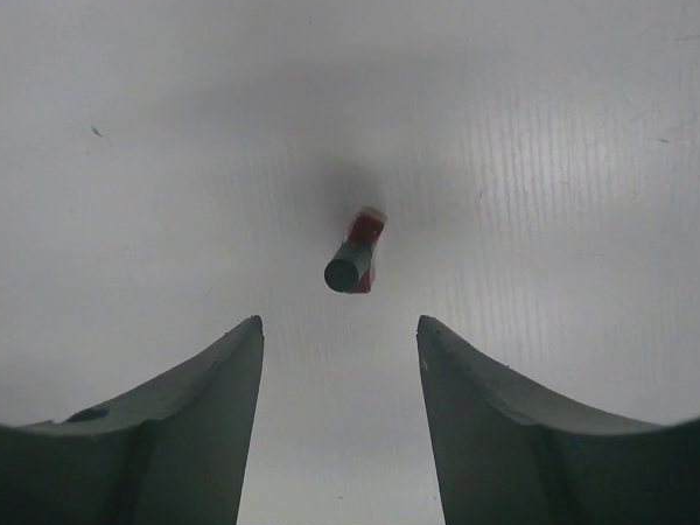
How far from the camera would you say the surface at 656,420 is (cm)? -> 24.4cm
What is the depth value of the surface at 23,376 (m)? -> 0.305m
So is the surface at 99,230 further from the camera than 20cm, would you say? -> yes
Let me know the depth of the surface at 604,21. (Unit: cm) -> 20.6cm
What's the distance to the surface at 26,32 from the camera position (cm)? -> 24.9cm
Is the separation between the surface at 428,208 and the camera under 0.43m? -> yes
